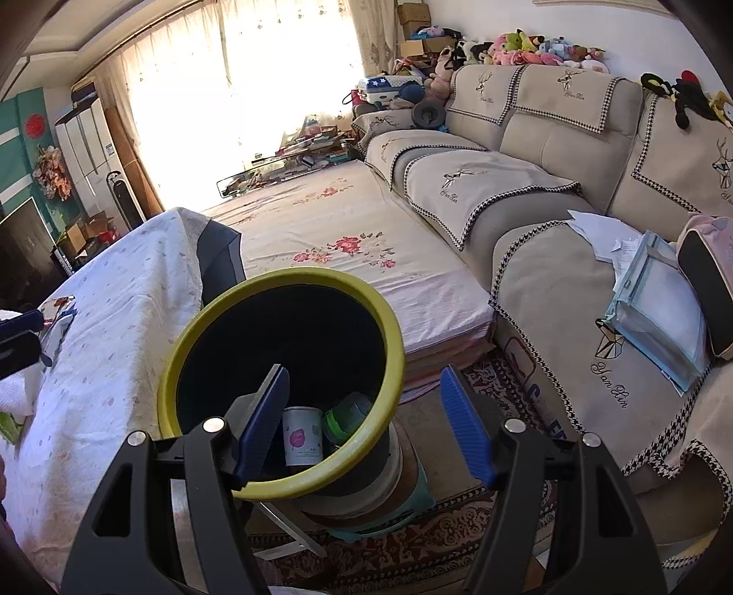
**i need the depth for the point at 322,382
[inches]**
14.5 inches, roughly.

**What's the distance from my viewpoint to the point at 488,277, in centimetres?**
Depth: 80.0 centimetres.

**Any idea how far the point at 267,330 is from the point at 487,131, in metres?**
~1.606 metres

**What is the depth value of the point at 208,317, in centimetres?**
I'd estimate 27.6 centimetres.

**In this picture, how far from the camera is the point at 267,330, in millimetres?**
Its depth is about 316 millimetres.

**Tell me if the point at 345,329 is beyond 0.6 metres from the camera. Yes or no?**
No

